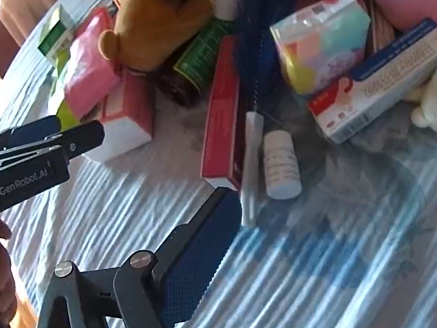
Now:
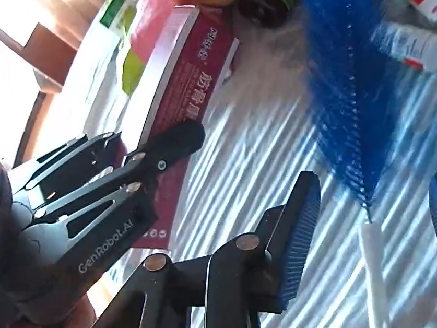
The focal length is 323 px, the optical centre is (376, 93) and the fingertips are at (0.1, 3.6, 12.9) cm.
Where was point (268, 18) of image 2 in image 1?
[180, 99]
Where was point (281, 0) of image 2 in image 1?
[193, 84]
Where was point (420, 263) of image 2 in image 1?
out of view
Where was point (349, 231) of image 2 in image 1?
[236, 308]
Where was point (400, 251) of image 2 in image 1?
out of view
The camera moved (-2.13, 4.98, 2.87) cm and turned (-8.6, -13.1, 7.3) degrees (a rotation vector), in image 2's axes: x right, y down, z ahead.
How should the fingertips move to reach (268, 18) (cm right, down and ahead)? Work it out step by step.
Match in image 1: (180, 99)
Lens distortion: too large to triangulate
Estimated depth: about 28.6 cm
Right of the camera: about -10.2 cm
Down from the camera: about -7.1 cm
Offset = (right, down, depth) - fingertips = (-10.2, -7.1, 28.6) - (0.1, 3.6, 12.9) = (-10.3, -10.7, 15.7) cm
Between the fingers? no
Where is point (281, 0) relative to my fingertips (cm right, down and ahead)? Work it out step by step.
Match in image 1: (193, 84)
Lens distortion: too large to triangulate
Estimated depth: about 27.7 cm
Right of the camera: about -8.6 cm
Down from the camera: about -8.5 cm
Offset = (right, down, depth) - fingertips = (-8.6, -8.5, 27.7) - (0.1, 3.6, 12.9) = (-8.7, -12.1, 14.8) cm
Between the fingers? no
